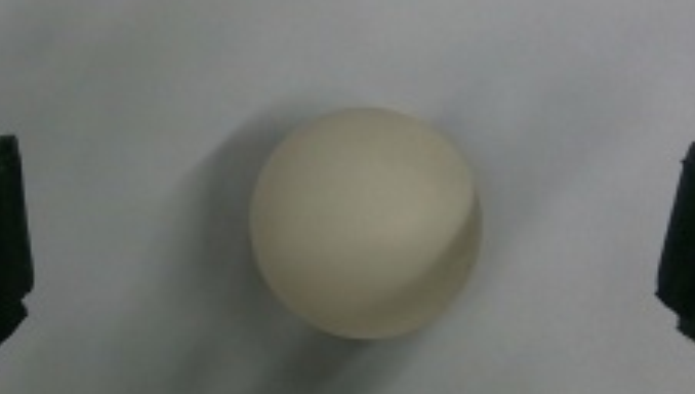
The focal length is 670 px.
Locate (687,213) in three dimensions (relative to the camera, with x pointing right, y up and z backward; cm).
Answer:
(4.2, -0.2, -8.8)

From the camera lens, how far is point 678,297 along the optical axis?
3.62 inches

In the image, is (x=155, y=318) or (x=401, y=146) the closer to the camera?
(x=401, y=146)

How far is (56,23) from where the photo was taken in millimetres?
133

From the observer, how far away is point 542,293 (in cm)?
14.4

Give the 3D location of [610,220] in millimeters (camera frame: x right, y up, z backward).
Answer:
(55, -4, -147)

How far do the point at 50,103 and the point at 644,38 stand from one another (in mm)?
128

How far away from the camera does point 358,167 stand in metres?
0.106

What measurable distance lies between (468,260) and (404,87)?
43 mm

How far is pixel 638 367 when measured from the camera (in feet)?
0.480

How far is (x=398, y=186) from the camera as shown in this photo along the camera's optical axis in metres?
0.105

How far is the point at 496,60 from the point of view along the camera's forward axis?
0.145 m

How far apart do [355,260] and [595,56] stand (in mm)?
79

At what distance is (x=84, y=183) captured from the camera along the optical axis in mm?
132

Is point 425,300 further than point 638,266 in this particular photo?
No

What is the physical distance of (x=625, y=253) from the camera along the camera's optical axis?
0.483 ft

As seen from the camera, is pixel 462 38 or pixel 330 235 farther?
pixel 462 38

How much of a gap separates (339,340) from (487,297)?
0.104 feet

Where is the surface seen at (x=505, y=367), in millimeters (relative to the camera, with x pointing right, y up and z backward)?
(32, -34, -143)

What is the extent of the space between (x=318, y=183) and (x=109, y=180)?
0.052 metres
